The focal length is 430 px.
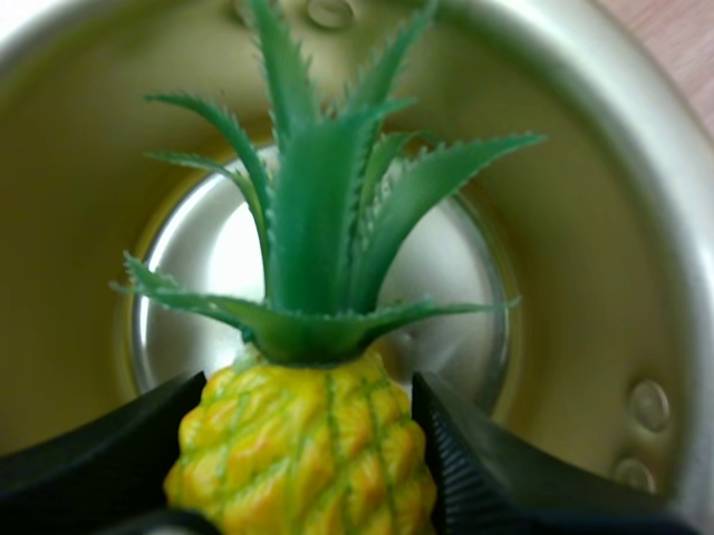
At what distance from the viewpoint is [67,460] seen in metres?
0.068

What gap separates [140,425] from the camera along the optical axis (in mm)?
83

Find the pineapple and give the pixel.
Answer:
(301, 457)

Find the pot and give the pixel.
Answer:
(78,223)

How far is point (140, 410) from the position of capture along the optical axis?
0.289 feet

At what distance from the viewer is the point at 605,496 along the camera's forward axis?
5.6 centimetres

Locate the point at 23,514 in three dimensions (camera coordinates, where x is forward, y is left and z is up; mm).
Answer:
(60, 47, -34)

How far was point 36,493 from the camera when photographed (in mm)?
61

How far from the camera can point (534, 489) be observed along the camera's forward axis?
0.191ft

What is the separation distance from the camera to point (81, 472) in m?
0.069

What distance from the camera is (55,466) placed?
0.067m
